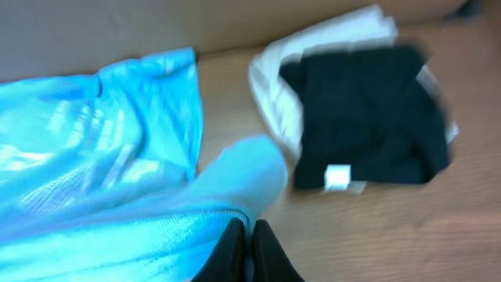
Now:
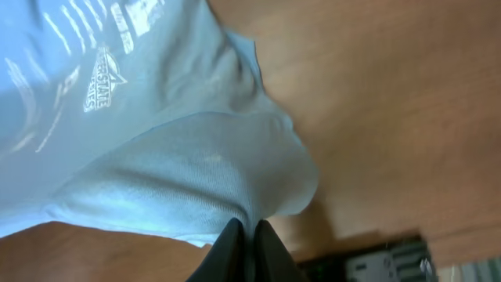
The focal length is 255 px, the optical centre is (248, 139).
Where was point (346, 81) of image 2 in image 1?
out of view
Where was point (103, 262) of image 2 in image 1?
out of view
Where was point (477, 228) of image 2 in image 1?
out of view
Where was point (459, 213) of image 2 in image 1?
out of view
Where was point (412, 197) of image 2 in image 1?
out of view
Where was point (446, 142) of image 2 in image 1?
out of view
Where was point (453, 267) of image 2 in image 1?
out of view
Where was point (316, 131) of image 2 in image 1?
out of view
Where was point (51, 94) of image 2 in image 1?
out of view
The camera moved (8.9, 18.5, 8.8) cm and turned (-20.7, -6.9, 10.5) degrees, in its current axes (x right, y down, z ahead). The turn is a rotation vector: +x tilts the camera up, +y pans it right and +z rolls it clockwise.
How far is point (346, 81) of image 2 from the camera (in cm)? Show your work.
Match in image 1: out of view, so can't triangulate
Depth by eye ≈ 35.3 cm
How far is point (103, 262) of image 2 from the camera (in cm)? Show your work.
Match in image 1: out of view, so can't triangulate
Depth by eye ≈ 44.6 cm
